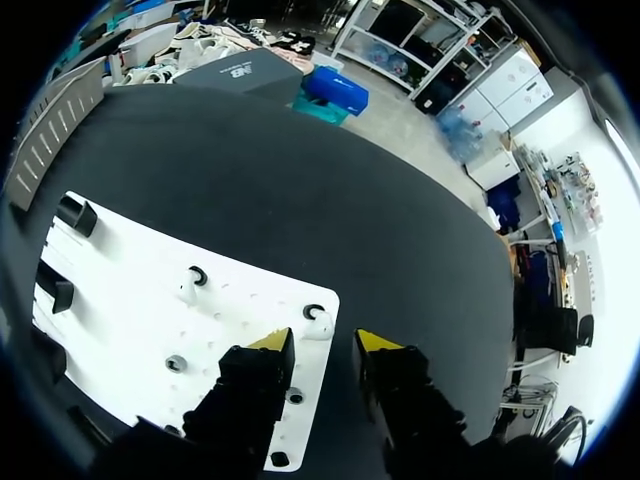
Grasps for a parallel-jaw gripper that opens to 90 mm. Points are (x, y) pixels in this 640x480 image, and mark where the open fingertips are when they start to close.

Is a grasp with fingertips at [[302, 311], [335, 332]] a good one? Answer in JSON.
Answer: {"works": false, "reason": "slips"}

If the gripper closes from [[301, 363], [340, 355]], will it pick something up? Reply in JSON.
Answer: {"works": false, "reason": "misses"}

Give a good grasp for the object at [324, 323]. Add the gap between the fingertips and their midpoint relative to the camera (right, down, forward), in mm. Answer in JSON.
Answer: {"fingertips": [[298, 322], [338, 319]], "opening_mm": 29, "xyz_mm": [-4, 48, 138]}

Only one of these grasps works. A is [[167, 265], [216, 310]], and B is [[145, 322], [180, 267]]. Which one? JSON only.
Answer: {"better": "A", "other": "slips"}

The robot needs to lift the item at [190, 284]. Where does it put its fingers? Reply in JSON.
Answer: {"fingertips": [[173, 269], [212, 301]]}

